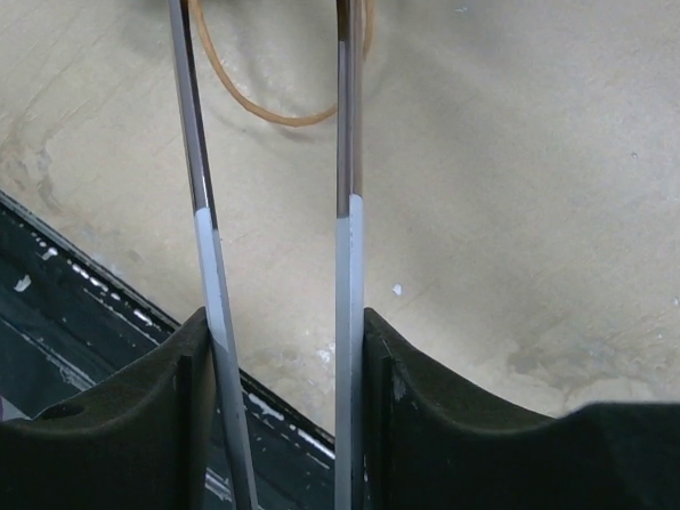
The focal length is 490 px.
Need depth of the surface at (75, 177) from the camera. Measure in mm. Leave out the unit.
296
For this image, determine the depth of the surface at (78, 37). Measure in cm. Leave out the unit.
28.6
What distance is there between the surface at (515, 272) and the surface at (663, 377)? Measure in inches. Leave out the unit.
3.8
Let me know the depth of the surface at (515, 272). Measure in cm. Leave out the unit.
28.0
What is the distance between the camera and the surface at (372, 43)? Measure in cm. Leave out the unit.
27.2
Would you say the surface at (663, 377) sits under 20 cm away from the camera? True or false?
False.
